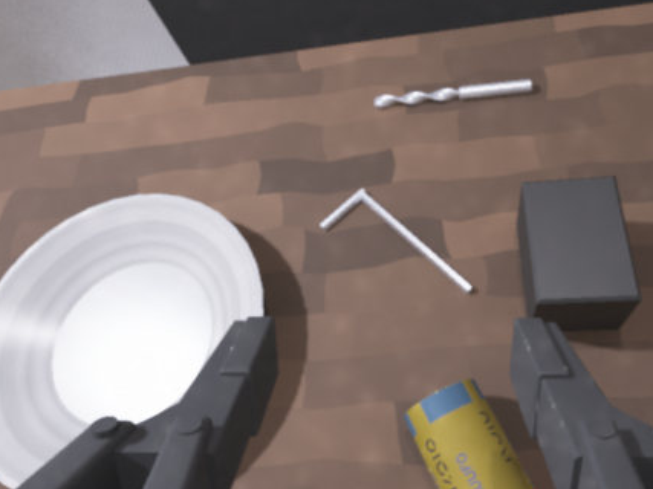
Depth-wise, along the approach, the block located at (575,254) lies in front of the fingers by 3.3 in.
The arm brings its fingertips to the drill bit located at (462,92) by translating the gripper 1.5 in right, 1.7 in up and 7.8 in forward.
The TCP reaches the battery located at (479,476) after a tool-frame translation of 1.2 in right, 2.9 in down and 1.3 in forward.
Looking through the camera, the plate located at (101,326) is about 11.0 in away.
